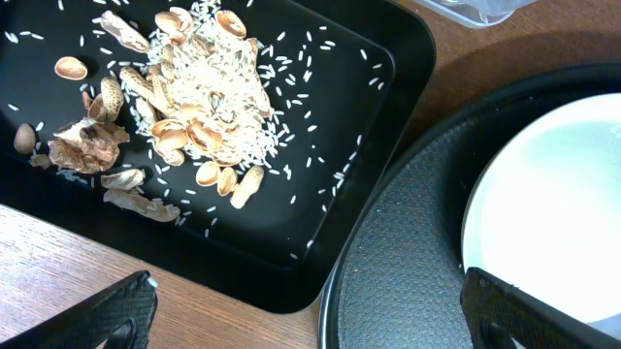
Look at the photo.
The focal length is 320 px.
Operator: Say whether the spot at [515, 331] is located less than 0.1 m from the camera that shot this.
Robot: yes
Operator: Say whether the spot at [248, 176] is located less than 0.4 m from the camera that shot this.
Robot: yes
Operator: Say whether the spot at [269, 128] is located less than 0.08 m from the camera that shot this.
Robot: no
Operator: Say whether the spot at [402, 173] is located less than 0.1 m from the camera that shot this.
Robot: no
Operator: Say whether the spot at [271, 213] is located less than 0.12 m from the camera that shot this.
Robot: no
Operator: Say whether the spot at [196, 198] is located less than 0.42 m from the camera that shot this.
Robot: yes
Operator: Say the depth of the spot at [50, 252]. Give it in metres.
Robot: 0.220 m
